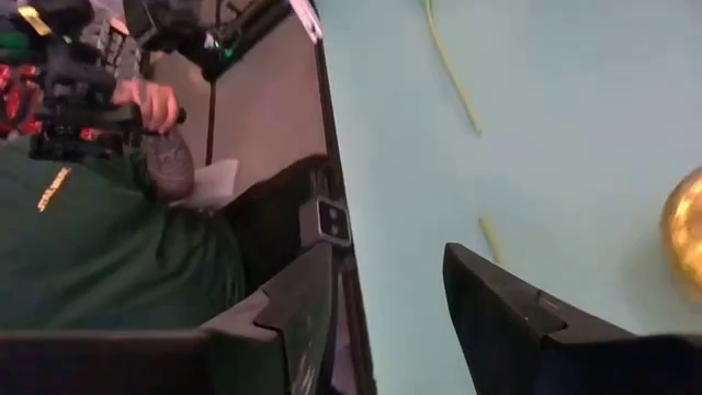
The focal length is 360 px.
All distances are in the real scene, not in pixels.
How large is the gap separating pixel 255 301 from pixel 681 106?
1.001 feet

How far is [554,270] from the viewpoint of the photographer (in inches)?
10.00

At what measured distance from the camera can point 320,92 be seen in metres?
0.47

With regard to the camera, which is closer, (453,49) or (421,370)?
(421,370)

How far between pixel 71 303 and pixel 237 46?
47.1 cm

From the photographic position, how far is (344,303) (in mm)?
351

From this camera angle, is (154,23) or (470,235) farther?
(154,23)

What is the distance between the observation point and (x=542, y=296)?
0.235 ft

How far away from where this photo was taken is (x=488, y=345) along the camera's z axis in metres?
0.08

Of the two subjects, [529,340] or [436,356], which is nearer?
[529,340]

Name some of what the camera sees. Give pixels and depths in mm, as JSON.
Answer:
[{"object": "green shirt", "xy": [100, 252], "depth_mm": 468}]

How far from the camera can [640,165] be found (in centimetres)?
24.3

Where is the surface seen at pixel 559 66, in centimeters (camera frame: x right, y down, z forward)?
(17.1, -11.2, 29.6)

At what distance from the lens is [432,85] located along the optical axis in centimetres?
36.9

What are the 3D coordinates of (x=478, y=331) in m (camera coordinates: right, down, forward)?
(0.028, 0.031, 0.082)

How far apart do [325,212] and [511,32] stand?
24.4cm

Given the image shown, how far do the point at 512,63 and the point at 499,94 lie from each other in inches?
1.25

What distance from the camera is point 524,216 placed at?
0.915 feet
